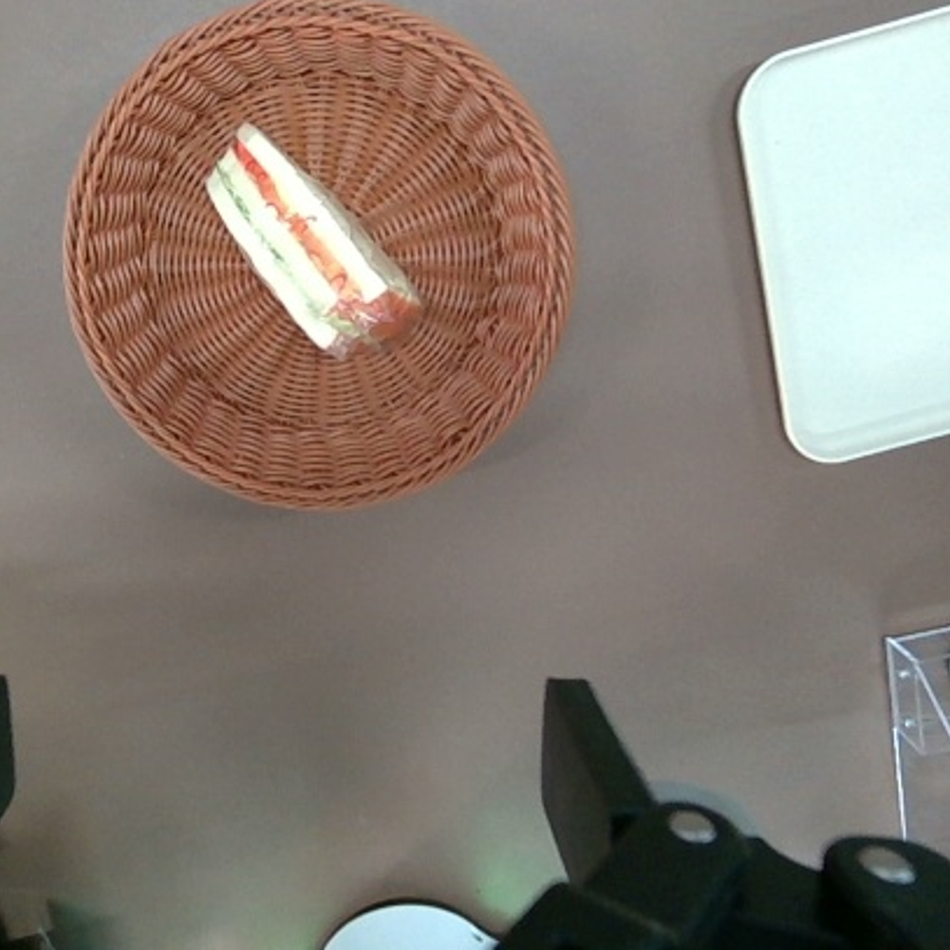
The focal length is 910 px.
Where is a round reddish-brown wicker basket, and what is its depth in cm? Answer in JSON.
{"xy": [150, 332], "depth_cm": 56.4}
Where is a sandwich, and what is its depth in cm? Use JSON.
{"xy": [306, 248], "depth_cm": 47.0}
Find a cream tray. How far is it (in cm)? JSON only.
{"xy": [939, 215], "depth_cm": 56.5}
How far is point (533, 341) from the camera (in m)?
0.530
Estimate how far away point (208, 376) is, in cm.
57.9
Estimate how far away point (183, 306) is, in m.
0.568
